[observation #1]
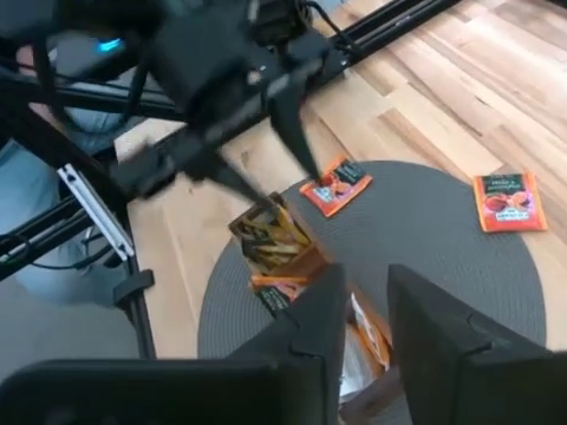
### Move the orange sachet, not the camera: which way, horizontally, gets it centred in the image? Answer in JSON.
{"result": "left"}

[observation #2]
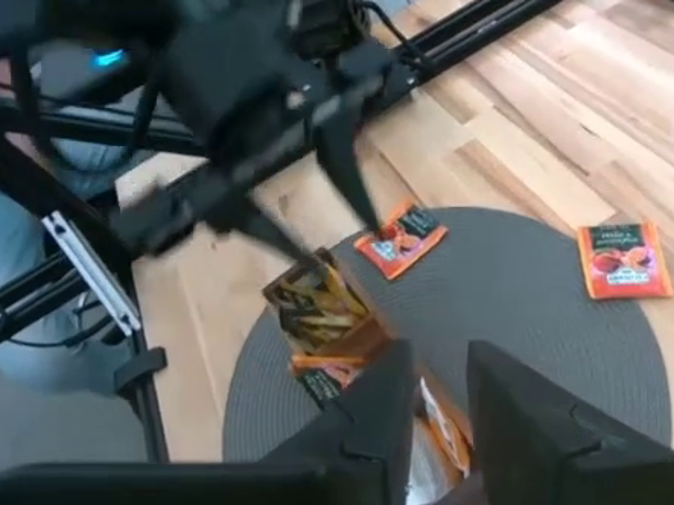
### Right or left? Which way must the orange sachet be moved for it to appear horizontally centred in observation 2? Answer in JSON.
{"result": "left"}

